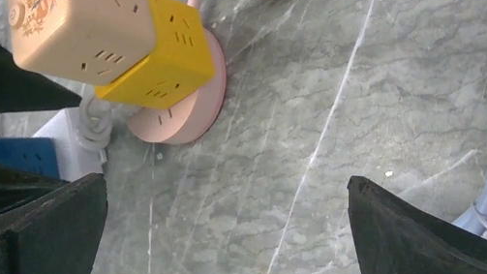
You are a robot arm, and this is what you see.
If this photo were turned upside down, would the beige cube located at (81, 25) show up to the left or right of the yellow cube adapter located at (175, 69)?
[1] right
[2] left
Answer: [1] right
Which way do you tap the beige cube located at (81, 25), left or right in this view, to close the gap between it and the yellow cube adapter?
[1] left
[2] right
Answer: [2] right
